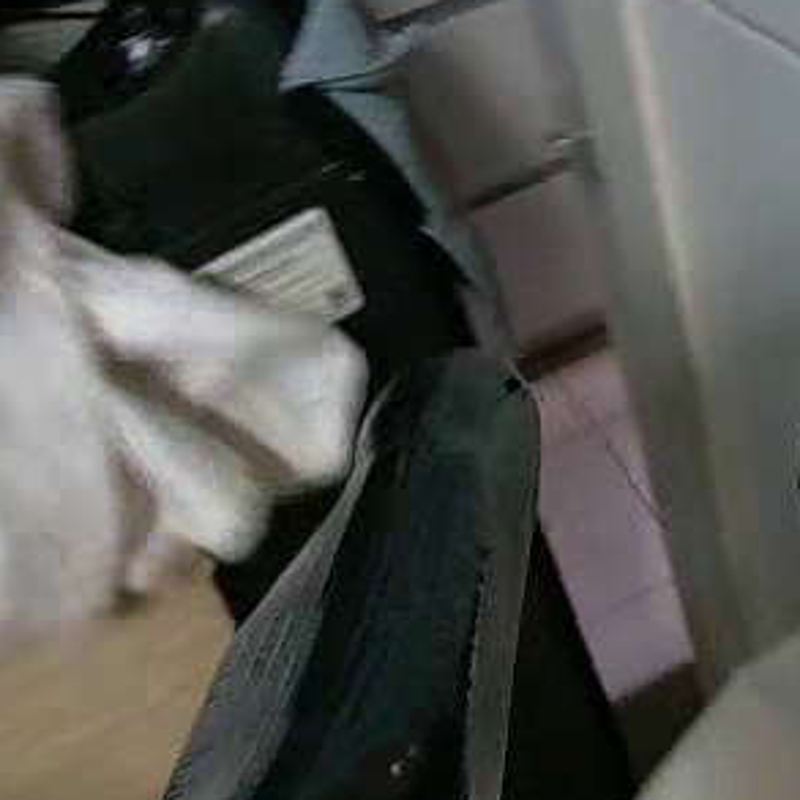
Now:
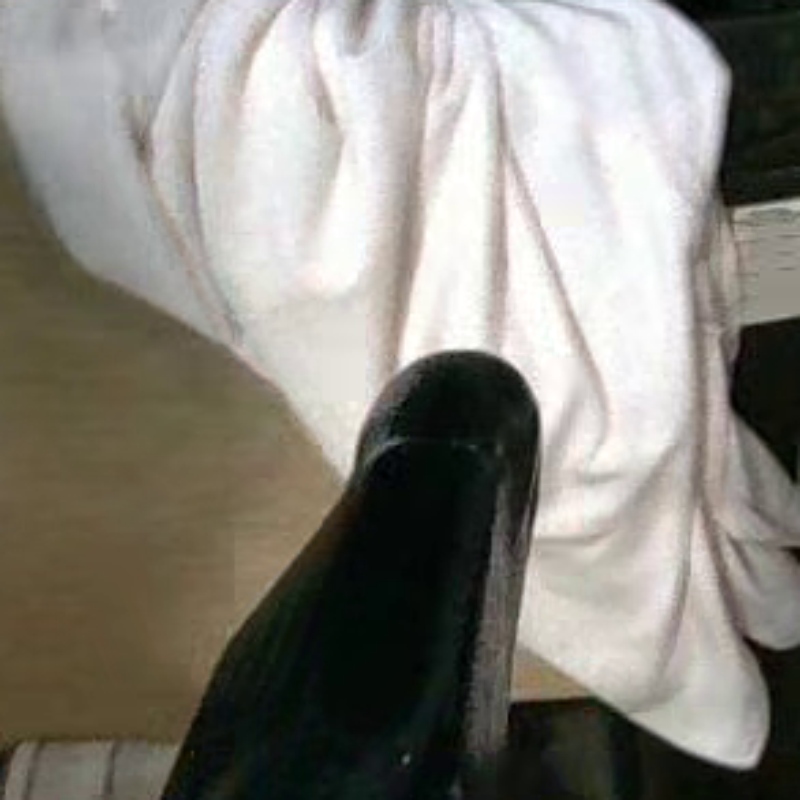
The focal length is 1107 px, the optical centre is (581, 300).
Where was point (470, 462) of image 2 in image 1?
on the gripper
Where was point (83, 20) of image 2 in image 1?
out of view
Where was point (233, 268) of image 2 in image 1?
out of view
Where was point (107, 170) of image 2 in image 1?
out of view
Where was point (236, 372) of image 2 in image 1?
out of view
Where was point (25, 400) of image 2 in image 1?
out of view
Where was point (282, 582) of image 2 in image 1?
on the gripper
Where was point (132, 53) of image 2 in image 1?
out of view
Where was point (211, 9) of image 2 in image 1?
out of view
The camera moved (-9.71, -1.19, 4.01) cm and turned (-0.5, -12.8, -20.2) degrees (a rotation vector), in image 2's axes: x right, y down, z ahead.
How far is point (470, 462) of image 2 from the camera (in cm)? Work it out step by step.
Same point in image 1: it moves with the camera, so can't triangulate
Estimated depth ≈ 8.1 cm
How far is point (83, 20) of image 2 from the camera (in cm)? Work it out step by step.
Same point in image 1: out of view, so can't triangulate
Estimated depth ≈ 31.5 cm
